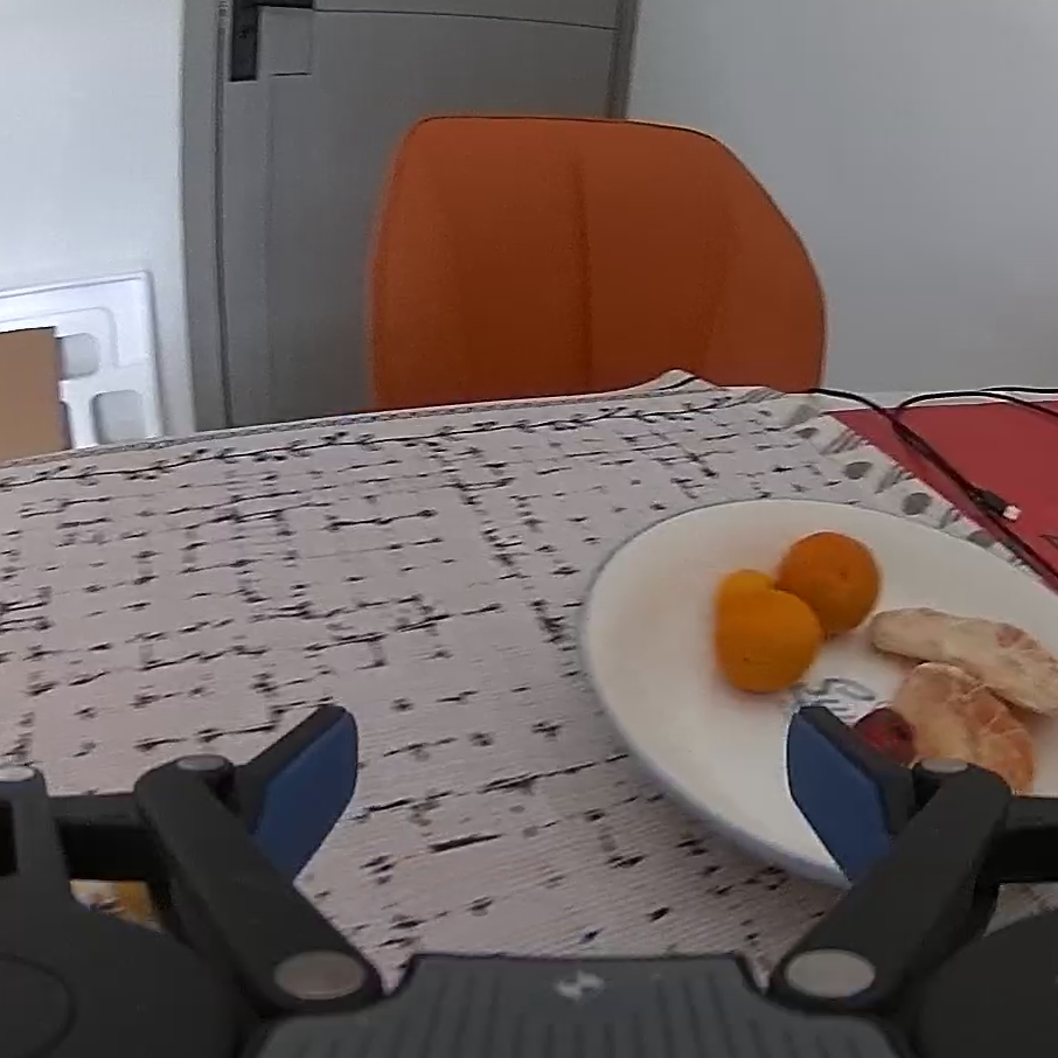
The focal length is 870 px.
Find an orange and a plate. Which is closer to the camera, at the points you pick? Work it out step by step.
Orange: at (828, 570), depth: about 32.7 cm
Plate: at (711, 744), depth: about 28.3 cm
Depths: 28.3 < 32.7
Closer to the camera: plate
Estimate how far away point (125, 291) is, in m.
1.424
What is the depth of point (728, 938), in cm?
22.2
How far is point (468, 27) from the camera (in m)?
1.470
